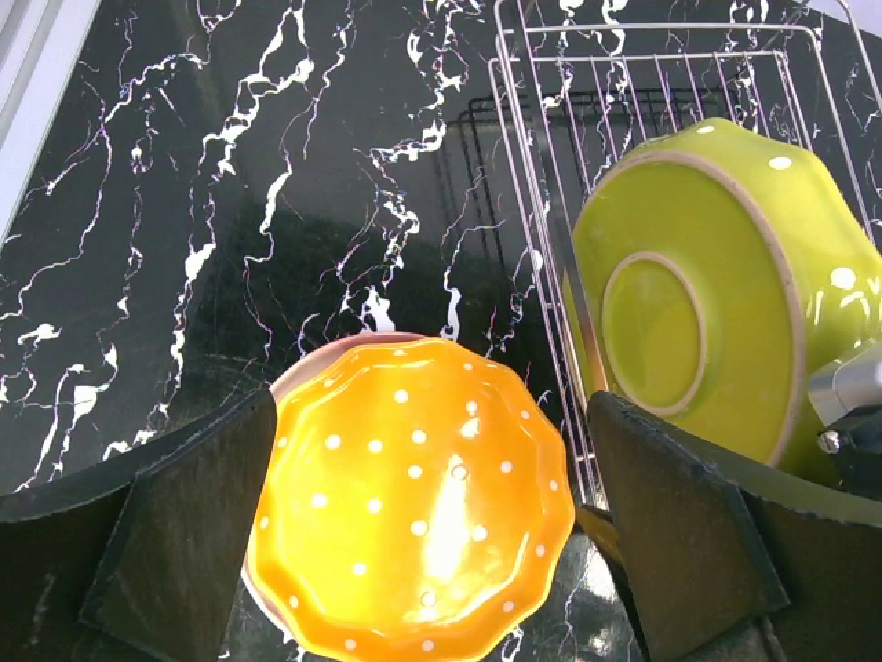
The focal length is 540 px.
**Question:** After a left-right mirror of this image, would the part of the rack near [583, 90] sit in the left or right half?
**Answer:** left

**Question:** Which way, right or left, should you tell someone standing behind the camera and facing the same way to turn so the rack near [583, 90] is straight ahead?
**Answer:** right

